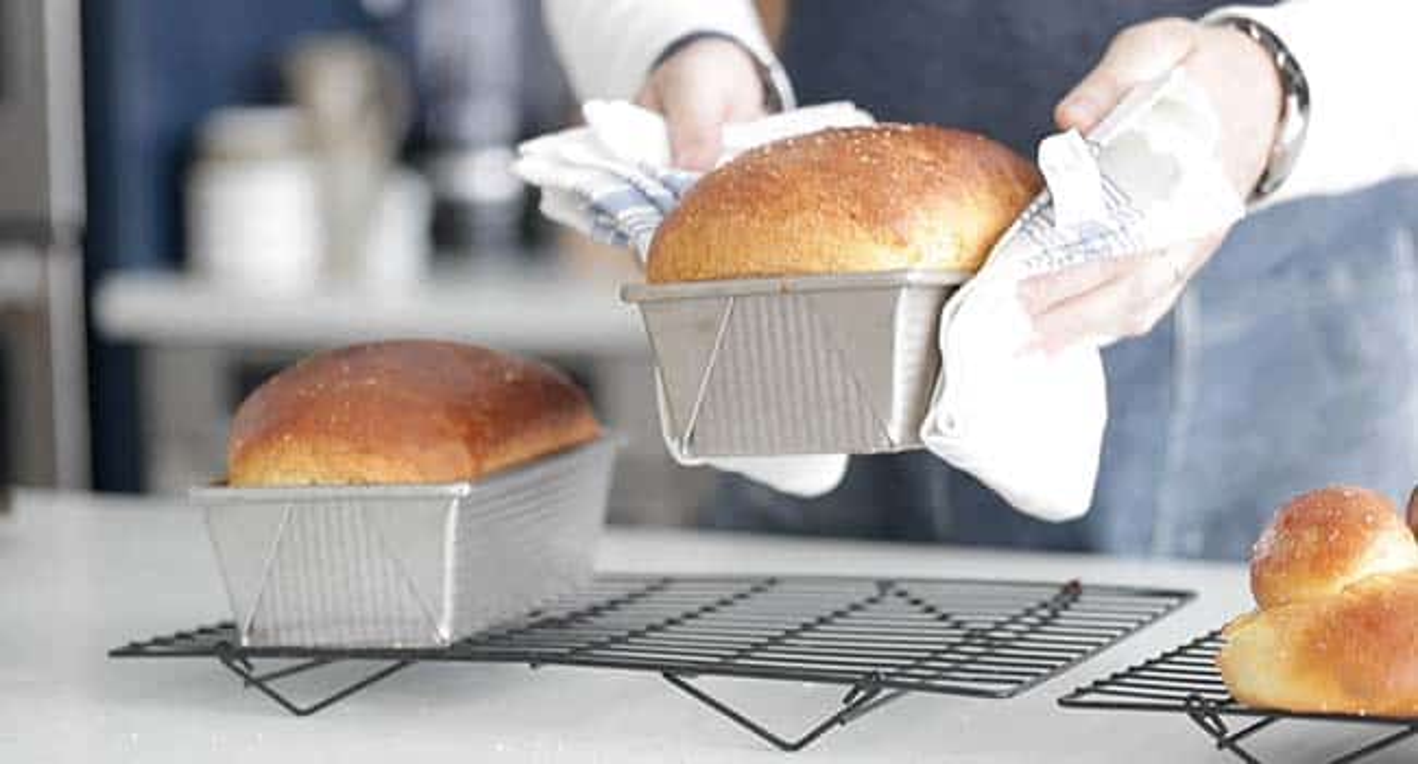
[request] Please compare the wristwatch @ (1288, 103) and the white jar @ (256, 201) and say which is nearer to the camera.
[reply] I'd say the wristwatch.
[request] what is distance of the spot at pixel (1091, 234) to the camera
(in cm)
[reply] That's 145.7 centimeters.
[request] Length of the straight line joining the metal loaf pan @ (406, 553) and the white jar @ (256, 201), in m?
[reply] ~1.863 meters
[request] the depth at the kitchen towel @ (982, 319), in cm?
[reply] Roughly 142.9 centimeters.
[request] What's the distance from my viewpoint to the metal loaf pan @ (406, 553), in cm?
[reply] Close to 148.4 centimeters.
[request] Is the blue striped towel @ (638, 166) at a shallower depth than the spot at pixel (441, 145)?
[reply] yep
